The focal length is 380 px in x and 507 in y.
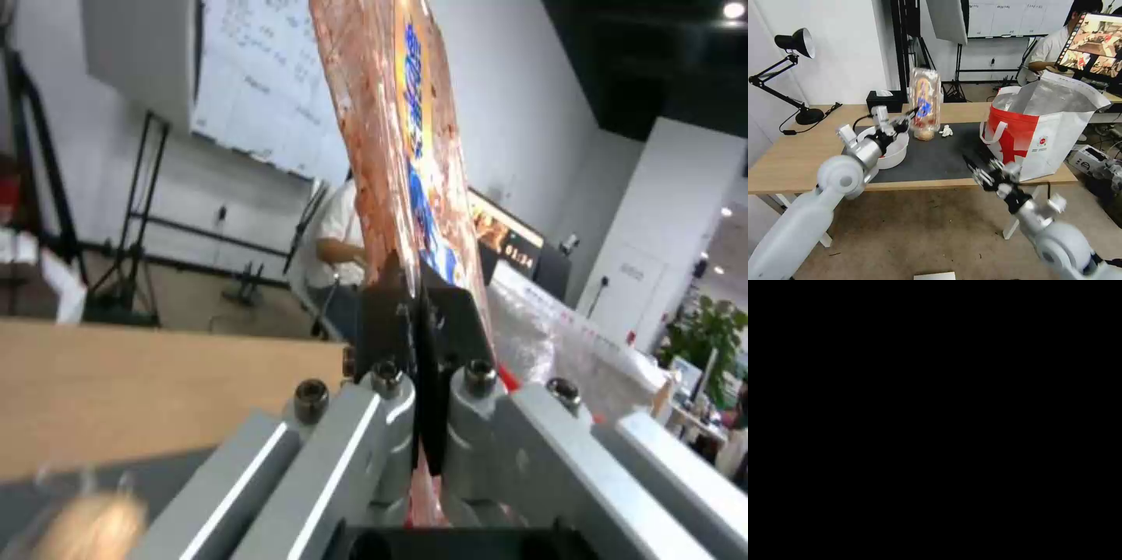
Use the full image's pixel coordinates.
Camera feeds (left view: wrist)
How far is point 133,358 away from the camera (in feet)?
1.869

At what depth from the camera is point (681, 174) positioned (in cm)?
488.2

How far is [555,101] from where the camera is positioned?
5.309 m

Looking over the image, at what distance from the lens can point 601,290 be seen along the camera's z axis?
17.402 feet

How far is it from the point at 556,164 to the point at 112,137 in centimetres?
575.9

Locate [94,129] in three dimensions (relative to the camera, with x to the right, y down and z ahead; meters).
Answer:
(-1.691, -0.688, 2.276)

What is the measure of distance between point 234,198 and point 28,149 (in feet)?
4.366

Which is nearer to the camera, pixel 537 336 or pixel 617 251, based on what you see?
pixel 537 336

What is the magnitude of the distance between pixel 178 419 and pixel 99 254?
2.478m

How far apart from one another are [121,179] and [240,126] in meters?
0.803

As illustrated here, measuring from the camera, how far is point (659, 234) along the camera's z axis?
195.22 inches

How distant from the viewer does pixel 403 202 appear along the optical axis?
0.468 ft

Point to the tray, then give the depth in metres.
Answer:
(398, 148), 0.144 metres

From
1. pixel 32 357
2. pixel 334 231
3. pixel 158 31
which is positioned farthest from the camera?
pixel 334 231

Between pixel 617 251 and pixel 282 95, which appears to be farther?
pixel 617 251

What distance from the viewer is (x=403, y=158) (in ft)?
0.484

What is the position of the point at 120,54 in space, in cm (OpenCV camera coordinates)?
(-96.1, -64.4, 142.5)

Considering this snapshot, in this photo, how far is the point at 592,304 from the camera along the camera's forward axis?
5.351 m
